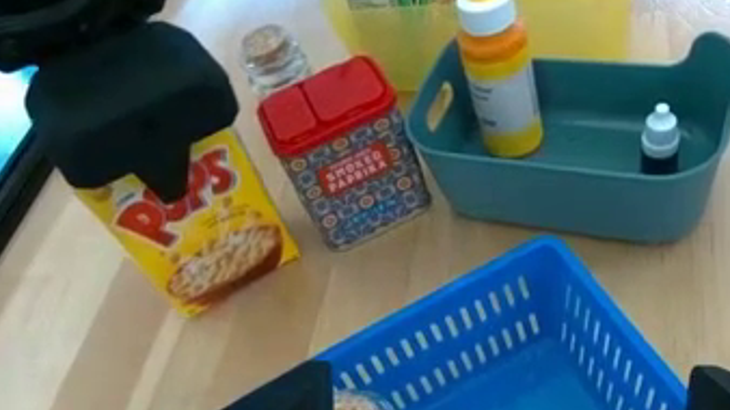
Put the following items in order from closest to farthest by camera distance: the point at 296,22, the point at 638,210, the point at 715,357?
the point at 715,357 → the point at 638,210 → the point at 296,22

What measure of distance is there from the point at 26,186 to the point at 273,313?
0.242 meters

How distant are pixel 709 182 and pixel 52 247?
0.397 metres

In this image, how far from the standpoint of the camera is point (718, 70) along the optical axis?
1.086ft

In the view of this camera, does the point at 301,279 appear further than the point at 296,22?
No

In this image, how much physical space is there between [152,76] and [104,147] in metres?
0.029

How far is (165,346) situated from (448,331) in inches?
6.85

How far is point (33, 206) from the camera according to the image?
511 millimetres

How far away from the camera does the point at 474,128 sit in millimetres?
406

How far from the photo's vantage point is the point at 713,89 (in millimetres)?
337

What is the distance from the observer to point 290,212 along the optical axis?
1.406 feet

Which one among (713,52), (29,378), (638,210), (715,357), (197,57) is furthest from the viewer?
(29,378)

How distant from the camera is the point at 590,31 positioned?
418 millimetres

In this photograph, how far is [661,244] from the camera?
33.0 cm

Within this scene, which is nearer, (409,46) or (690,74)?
(690,74)

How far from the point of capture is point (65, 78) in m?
0.268

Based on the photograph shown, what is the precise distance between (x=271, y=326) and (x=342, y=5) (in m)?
0.201

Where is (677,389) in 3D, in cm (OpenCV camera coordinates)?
(10.6, 6.2, 22.2)

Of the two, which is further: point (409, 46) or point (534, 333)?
point (409, 46)

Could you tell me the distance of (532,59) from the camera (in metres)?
0.395

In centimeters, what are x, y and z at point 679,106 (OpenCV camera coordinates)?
(16.8, -5.3, 36.3)

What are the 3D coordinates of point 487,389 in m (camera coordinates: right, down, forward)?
(0.055, 0.083, 0.306)

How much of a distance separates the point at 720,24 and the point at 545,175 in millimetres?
204
